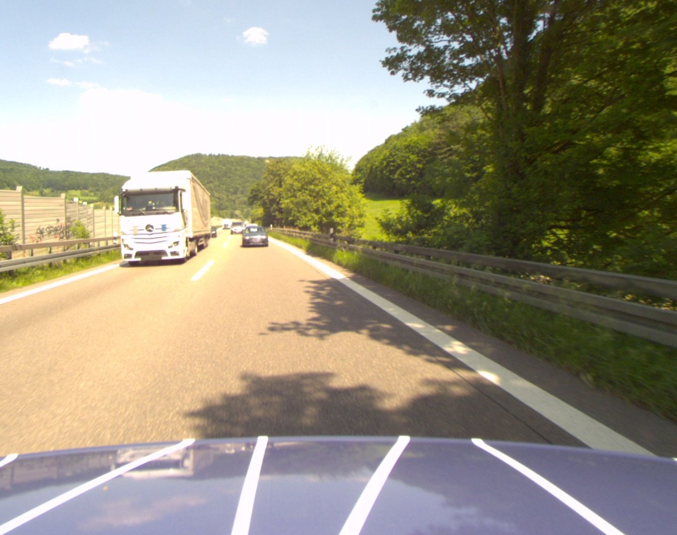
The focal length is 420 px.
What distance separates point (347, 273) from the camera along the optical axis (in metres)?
12.8

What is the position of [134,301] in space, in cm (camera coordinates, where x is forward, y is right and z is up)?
(891, -465, -79)

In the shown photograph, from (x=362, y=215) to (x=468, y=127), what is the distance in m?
36.6

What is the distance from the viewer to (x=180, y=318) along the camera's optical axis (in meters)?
7.23

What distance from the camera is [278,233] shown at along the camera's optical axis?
3962cm

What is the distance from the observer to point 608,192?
49.6 ft

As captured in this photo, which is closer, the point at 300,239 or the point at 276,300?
the point at 276,300

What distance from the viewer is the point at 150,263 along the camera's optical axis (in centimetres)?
1762

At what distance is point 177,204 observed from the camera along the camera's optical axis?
15.6 m

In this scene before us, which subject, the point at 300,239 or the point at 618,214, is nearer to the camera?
the point at 618,214

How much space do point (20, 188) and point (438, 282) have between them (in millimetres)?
15942

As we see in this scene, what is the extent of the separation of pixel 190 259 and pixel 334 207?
114 ft

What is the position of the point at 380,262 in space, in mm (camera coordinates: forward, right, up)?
(11253, 962, 149)

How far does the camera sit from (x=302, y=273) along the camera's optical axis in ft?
42.6

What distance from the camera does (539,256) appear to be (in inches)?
565

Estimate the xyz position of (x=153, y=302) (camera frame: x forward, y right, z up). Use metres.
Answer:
(8.67, -4.07, -0.79)

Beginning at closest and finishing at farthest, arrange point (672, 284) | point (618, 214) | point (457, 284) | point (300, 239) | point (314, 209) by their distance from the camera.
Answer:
point (457, 284) < point (672, 284) < point (618, 214) < point (300, 239) < point (314, 209)

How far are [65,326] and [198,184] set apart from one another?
52.0 ft

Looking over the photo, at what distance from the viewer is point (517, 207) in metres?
14.4

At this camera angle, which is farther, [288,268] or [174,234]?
[174,234]

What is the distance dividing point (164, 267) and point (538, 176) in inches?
540

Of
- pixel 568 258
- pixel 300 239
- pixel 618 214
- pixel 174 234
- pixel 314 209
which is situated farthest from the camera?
pixel 314 209

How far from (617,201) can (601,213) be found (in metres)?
2.60
